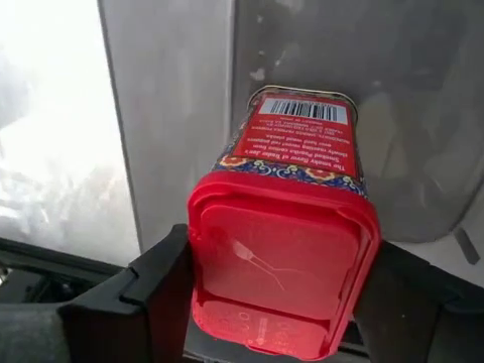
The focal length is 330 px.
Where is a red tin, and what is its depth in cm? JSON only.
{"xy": [288, 242], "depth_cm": 7.9}
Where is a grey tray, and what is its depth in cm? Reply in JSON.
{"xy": [475, 120], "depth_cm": 14.6}
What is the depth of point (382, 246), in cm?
8.5
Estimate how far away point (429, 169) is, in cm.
16.4
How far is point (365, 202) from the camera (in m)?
0.08
